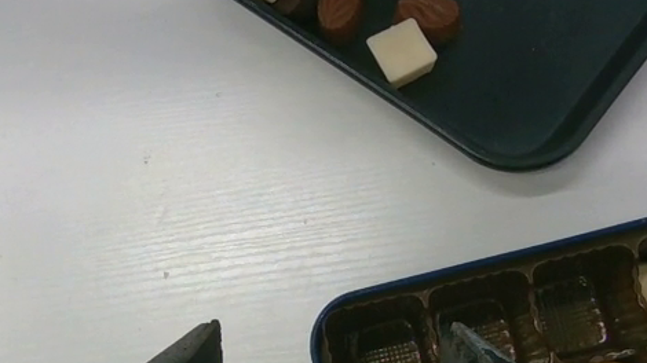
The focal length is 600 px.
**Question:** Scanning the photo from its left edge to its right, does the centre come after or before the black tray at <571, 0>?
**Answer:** before

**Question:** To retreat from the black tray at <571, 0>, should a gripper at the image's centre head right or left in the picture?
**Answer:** left

